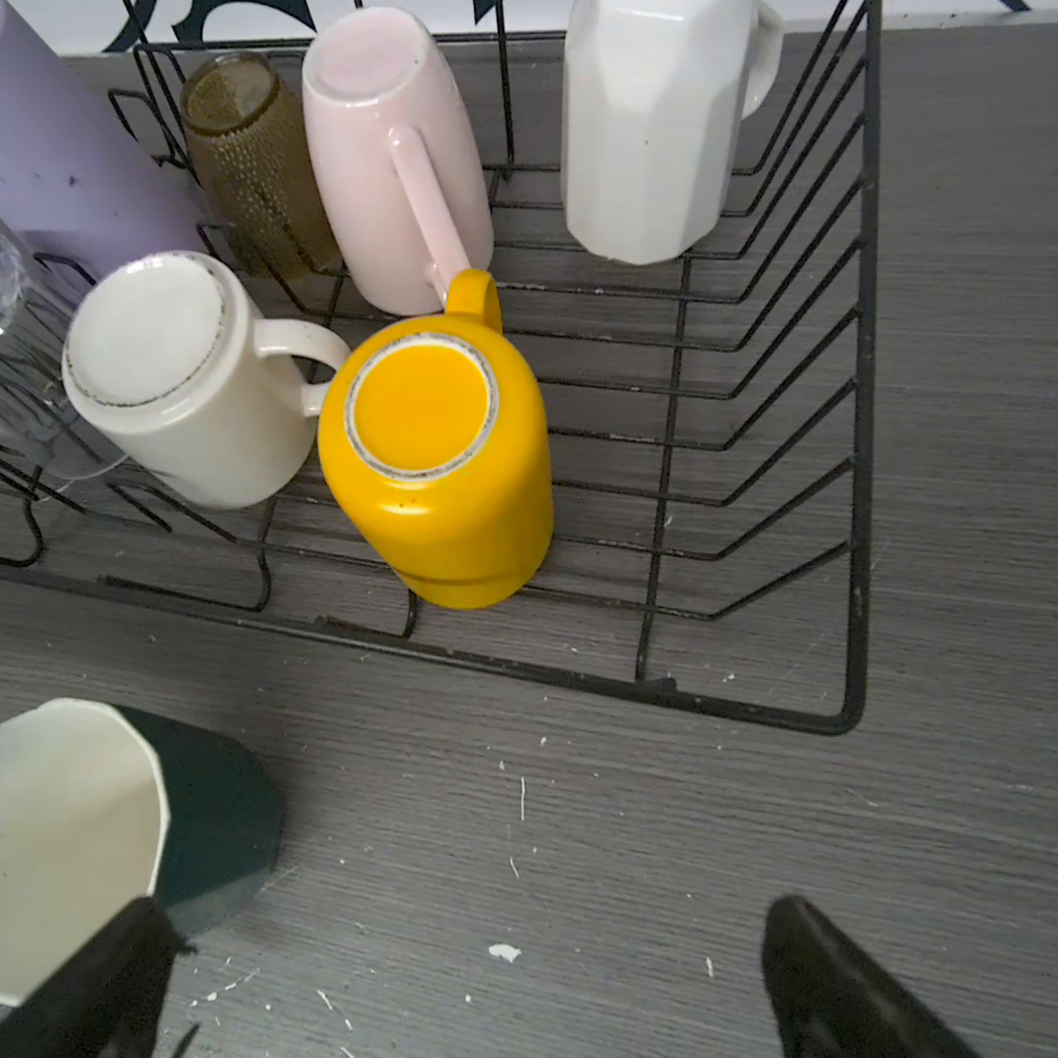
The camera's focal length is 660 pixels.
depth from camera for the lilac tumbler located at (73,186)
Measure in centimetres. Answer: 31.3 cm.
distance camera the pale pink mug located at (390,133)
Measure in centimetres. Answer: 26.8 cm.
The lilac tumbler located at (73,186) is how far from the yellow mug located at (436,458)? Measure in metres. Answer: 0.242 m.
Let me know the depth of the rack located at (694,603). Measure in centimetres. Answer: 30.8 cm.
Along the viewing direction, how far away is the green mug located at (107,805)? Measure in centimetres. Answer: 26.6 cm.
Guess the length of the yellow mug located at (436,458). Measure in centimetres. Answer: 11.0 cm.
